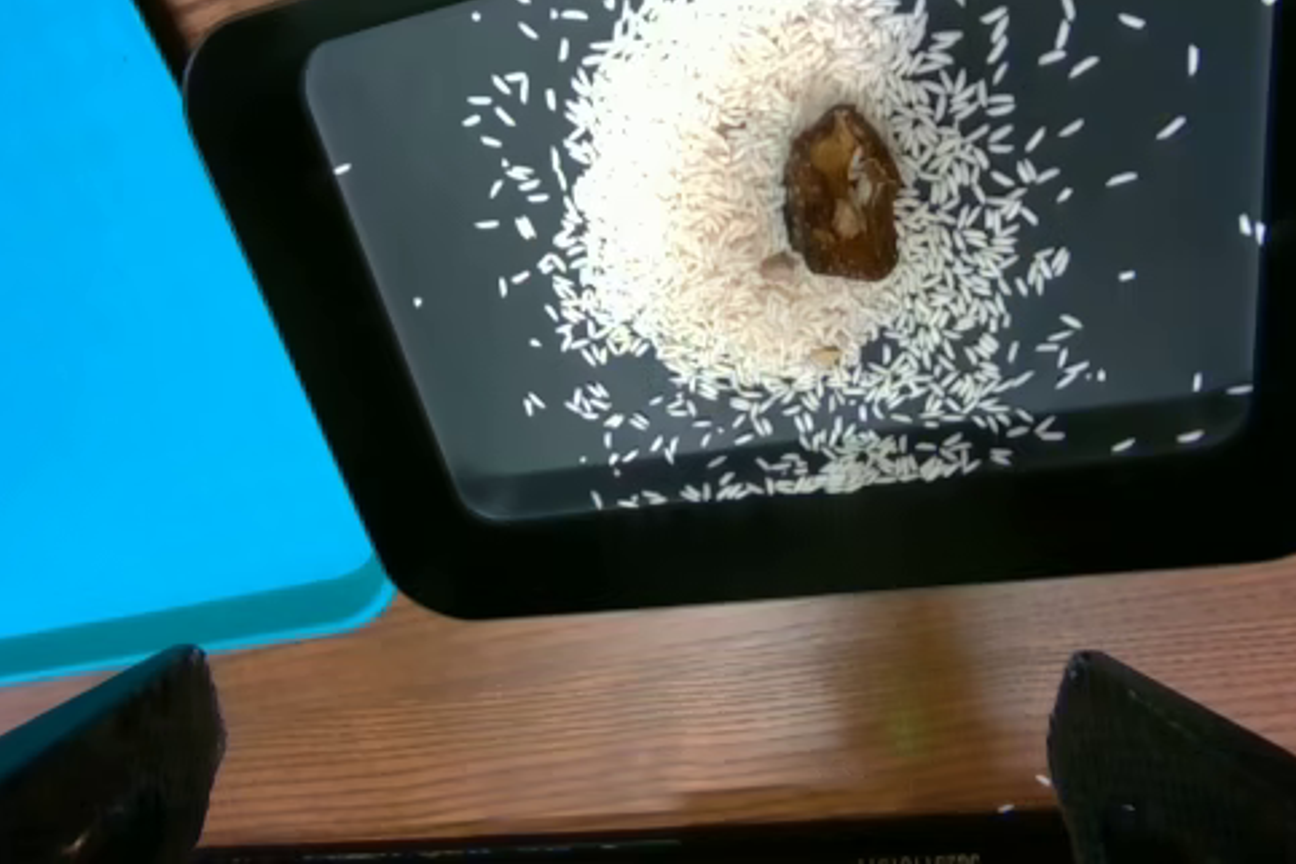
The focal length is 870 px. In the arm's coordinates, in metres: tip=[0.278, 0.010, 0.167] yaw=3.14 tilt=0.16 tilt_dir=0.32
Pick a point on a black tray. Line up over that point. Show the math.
Black tray: at (1238, 500)
Going straight down, the gripper lands at: (728, 224)
Gap right in the picture ≈ 0.147 m
Gap up in the picture ≈ -0.068 m
Picture right, in the arm's axes = (cos(yaw), sin(yaw)) = (cos(3.14), sin(3.14)) = (-1.000, 0.002)
Picture up, in the arm's axes = (-sin(yaw), cos(yaw)) = (-0.002, -1.000)
Move = gap right × picture right + gap up × picture up = 0.147 × (-1.000, 0.002) + (-0.068) × (-0.002, -1.000) = (-0.147, 0.068) m
Target = tip + move = (0.278, 0.010) + (-0.147, 0.068) = (0.131, 0.078) m
Distance to move = √((-0.147)² + 0.068²) = 0.162 m
Lined up to begin with (within 0.02 m)? 0.162 ≥ 0.02, so no
